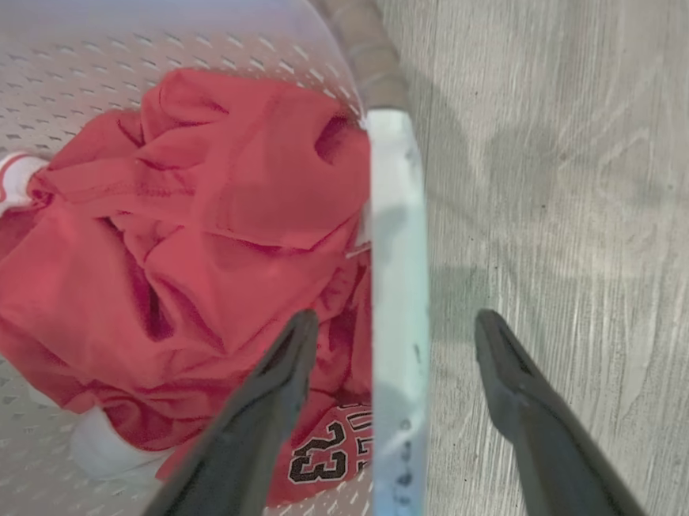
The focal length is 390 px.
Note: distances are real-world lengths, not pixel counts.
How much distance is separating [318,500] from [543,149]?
0.241 meters

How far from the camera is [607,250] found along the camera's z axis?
0.220 metres

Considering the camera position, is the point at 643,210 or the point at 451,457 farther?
the point at 451,457

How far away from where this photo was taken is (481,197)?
241 mm

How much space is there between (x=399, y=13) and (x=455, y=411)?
0.864 feet

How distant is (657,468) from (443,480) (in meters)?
0.133

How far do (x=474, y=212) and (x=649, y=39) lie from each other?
147 millimetres

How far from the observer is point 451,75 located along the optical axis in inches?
9.53

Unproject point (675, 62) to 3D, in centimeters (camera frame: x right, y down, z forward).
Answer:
(19.7, -11.8, 20.5)

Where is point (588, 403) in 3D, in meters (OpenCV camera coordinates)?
(0.151, 0.091, 0.225)

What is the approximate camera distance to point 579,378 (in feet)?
0.743

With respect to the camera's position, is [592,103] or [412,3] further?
[412,3]

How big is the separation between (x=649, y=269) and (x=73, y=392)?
1.155 feet

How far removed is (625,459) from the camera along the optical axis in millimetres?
218

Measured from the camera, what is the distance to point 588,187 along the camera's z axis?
22.2cm

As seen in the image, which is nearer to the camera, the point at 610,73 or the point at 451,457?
the point at 610,73

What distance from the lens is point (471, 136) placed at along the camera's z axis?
241 mm

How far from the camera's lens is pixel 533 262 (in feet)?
0.763

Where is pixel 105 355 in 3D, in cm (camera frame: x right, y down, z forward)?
(-12.7, 5.2, 22.0)

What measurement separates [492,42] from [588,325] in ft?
0.616

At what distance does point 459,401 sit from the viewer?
0.816ft
